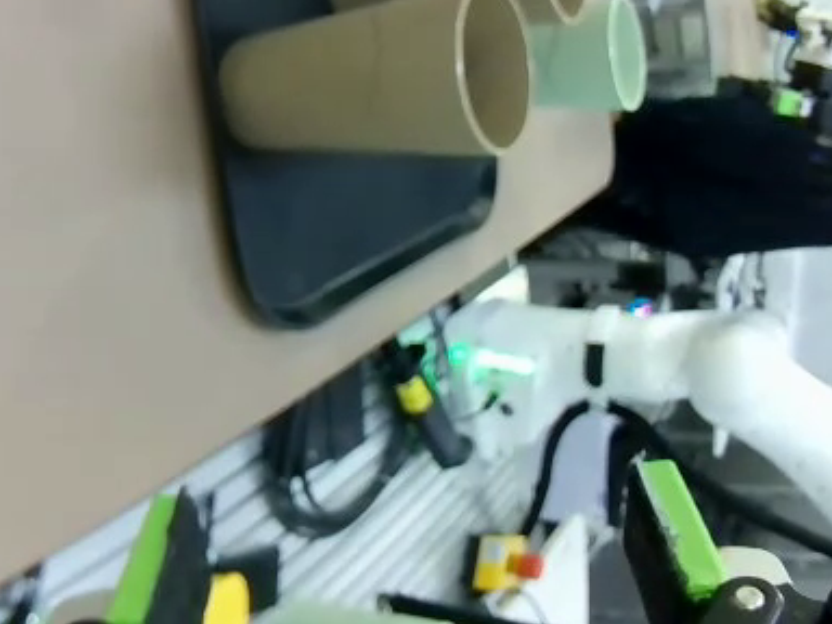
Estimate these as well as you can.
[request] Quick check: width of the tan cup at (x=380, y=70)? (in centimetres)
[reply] 7.5
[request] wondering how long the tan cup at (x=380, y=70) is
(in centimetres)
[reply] 17.1
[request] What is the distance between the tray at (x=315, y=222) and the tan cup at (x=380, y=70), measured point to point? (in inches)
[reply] 6.5
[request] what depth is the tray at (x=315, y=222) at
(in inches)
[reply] 20.1
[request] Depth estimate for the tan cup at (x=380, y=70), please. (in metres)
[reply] 0.368
